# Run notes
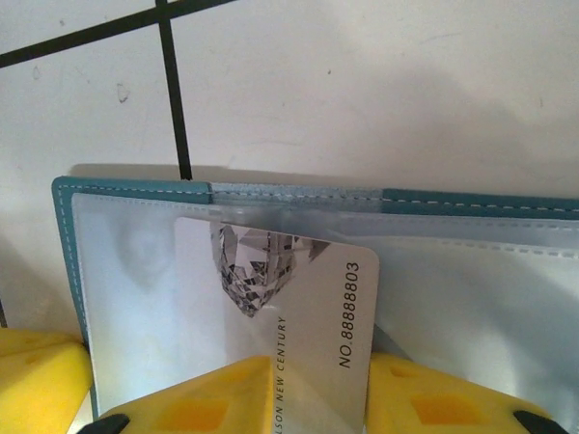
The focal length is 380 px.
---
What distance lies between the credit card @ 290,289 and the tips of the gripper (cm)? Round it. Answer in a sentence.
The gap is 2 centimeters.
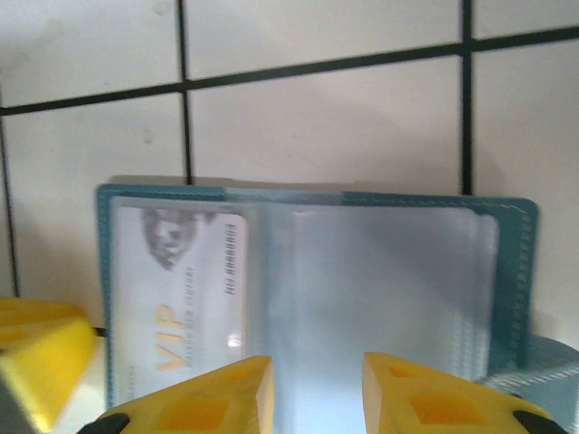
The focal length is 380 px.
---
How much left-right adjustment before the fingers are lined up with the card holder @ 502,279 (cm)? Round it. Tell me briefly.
5 centimeters right to line up with the card holder @ 502,279.
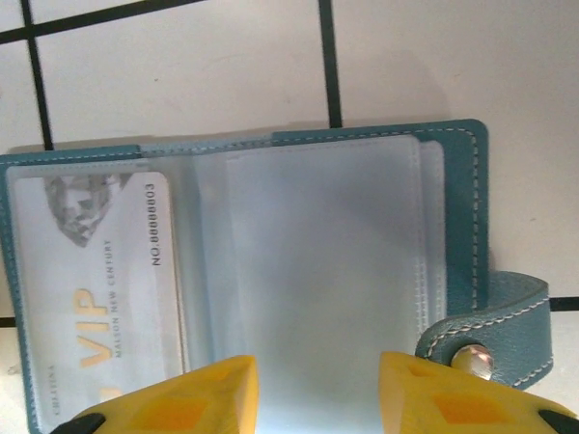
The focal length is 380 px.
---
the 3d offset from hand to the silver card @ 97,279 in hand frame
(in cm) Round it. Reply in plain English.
7 centimeters left, 1 centimeter up and 3 centimeters forward in the gripper frame.
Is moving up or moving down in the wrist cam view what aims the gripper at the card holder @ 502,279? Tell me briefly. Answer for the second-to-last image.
Up.
